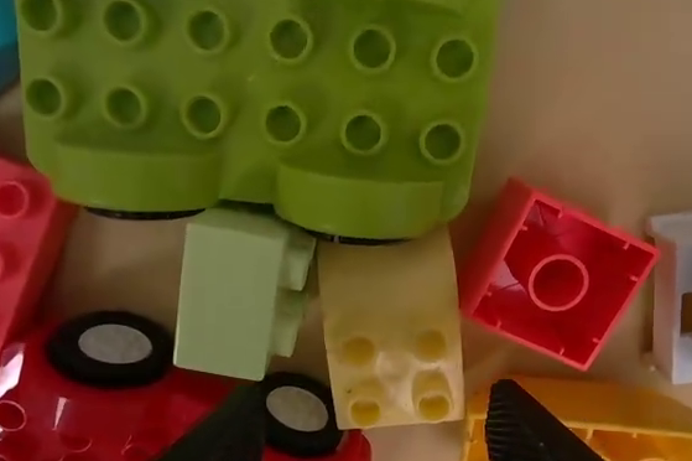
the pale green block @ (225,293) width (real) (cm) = 2.8
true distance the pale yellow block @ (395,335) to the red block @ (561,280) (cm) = 4.2
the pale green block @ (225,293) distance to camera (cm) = 10.6
